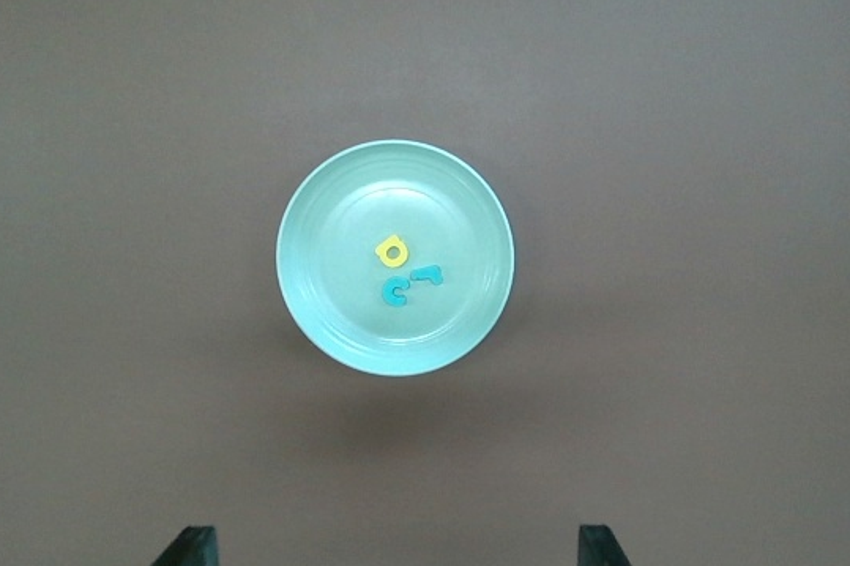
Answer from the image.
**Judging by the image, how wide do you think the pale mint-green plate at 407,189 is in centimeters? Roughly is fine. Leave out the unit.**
20

